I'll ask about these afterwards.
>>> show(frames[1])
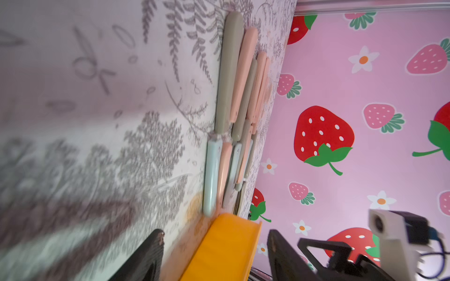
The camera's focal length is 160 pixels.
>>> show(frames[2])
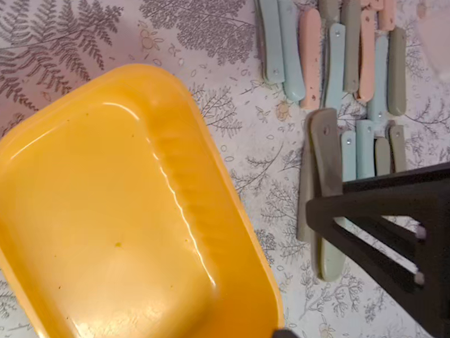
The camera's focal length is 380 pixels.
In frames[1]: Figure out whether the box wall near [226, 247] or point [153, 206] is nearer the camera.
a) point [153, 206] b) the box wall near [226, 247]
a
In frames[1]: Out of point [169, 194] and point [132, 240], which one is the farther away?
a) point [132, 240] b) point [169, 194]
b
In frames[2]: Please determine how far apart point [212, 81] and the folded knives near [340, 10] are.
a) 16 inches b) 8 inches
b
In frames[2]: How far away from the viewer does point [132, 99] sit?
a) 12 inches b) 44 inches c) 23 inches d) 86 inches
a
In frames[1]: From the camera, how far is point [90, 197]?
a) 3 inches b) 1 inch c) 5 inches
a
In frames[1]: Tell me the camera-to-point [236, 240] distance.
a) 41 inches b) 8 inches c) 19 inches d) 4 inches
b
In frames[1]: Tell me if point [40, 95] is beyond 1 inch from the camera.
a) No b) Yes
b
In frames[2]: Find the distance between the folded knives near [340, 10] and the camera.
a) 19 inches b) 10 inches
a
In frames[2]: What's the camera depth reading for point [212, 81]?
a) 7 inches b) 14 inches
b
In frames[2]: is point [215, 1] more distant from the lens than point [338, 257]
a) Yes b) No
b
